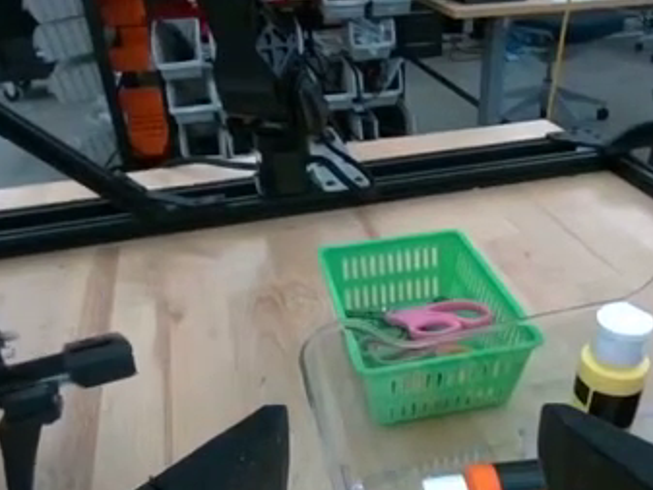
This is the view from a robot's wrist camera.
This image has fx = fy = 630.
gripper approach distance the yellow bottle @ (613, 367): 184 millimeters
the yellow bottle @ (613, 367) side relative to gripper (left/right): Right
range to the basket @ (394, 272): 489 millimeters
